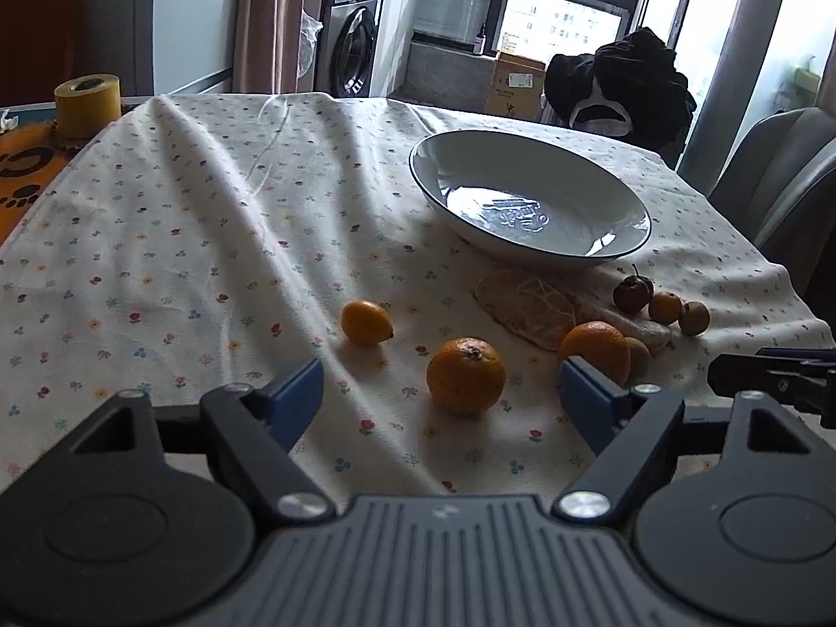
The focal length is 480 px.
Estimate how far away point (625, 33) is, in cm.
255.2
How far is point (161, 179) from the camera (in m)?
0.356
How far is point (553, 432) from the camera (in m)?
0.235
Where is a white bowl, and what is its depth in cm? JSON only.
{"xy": [533, 204], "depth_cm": 42.6}
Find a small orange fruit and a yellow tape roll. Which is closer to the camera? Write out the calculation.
Small orange fruit: at (465, 371), depth ≈ 22.4 cm
Yellow tape roll: at (86, 102), depth ≈ 38.3 cm
Compare the depths: 22.4 < 38.3
Answer: small orange fruit
